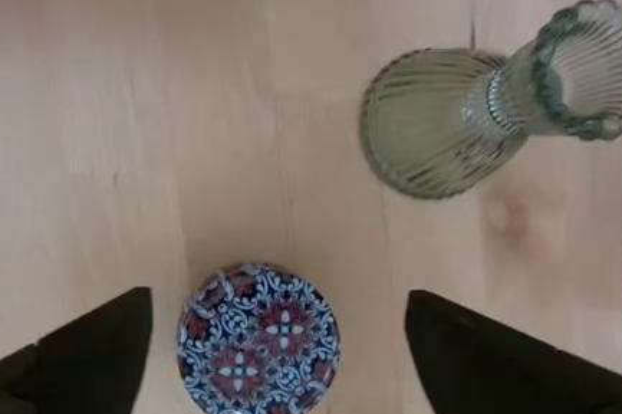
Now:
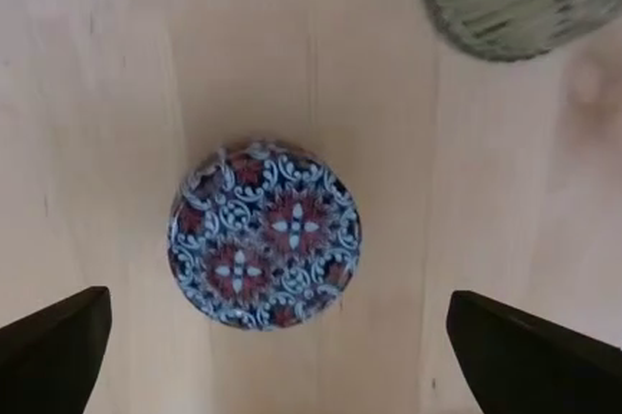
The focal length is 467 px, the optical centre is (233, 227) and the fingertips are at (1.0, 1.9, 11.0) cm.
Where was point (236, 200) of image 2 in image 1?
[235, 308]
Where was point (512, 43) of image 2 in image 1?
[435, 185]
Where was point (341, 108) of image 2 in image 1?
[313, 237]
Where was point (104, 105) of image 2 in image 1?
[122, 240]
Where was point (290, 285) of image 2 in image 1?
[283, 383]
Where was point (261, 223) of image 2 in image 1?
[256, 327]
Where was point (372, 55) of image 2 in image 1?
[333, 197]
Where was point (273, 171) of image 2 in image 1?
[264, 284]
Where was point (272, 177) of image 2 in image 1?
[263, 289]
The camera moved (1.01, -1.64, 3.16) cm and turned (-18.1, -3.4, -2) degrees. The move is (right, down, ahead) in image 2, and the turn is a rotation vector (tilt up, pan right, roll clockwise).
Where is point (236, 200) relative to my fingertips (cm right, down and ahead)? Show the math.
Match in image 1: (235, 308)
Lens distortion: small
Corrected for the turn = (235, 308) rotated by (18.1, 3.4, 2) degrees = (263, 160)
Disparity in y = 160 - 200 = -40 px
Pixels from centre = 160 - 227 = -67 px
Depth = (focal length × move down - pixels from centre × move ahead) / disparity = (467 × (-1.64) - (-67) × 3.16) / (-40) = (-765.88 - (-211.72)) / (-40) = -554.16 / (-40) = 13.9 cm
Right of the camera = (x - centre x) × depth / focal length = (236 - 233) × 13.9 / 467 = 0.1 cm
Down from the camera = (y - centre y) × depth / focal length = (200 - 227) × 13.9 / 467 = -0.8 cm
From the fingertips = (right, down, depth) - fingertips = (0.1, -0.8, 13.9) - (1.0, 1.9, 11.0) = (-0.9, -2.7, 2.9) cm
Between the fingers? no
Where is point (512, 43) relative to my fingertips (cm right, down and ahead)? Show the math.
Match in image 1: (435, 185)
Lens distortion: small, but the parallax is too slight for a reliable depth
Estimated depth ≈ 16.0 cm
Right of the camera ≈ 9.7 cm
Down from the camera ≈ -6.4 cm
From the fingertips = (right, down, depth) - fingertips = (9.7, -6.4, 16.0) - (1.0, 1.9, 11.0) = (8.7, -8.3, 5.0) cm
Between the fingers? no
